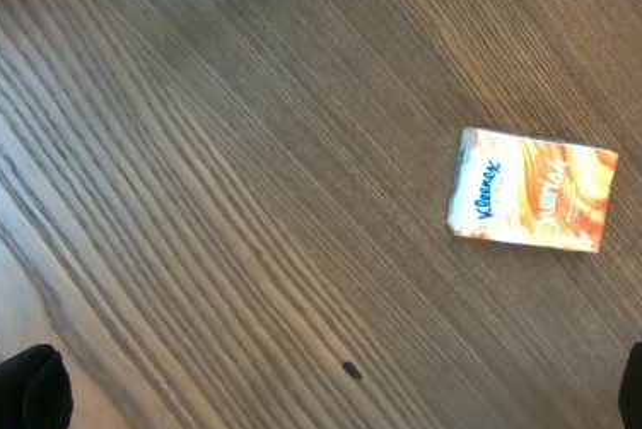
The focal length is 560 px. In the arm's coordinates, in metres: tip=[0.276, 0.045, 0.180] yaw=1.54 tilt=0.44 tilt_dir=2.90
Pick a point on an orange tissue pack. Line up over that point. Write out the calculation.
Orange tissue pack: pixel (533, 183)
Where the gripper would land: (307, 233)
Error right in the picture ≈ 0.106 m
Error up in the picture ≈ 0.027 m
Picture right, in the arm's axes = (cos(yaw), sin(yaw)) = (cos(1.54), sin(1.54)) = (0.031, 1.000)
Picture up, in the arm's axes = (-sin(yaw), cos(yaw)) = (-1.000, 0.031)
Move = error right * picture right + error up * picture up = 0.106 * (0.031, 1.000) + 0.027 * (-1.000, 0.031) = (-0.024, 0.107) m
New position = tip + move = (0.276, 0.045) + (-0.024, 0.107) = (0.252, 0.152) m
Distance to move = sqrt((-0.024)^2 + 0.107^2) = 0.110 m
Already lined up (within 0.02 m)? 0.110 >= 0.02, so no
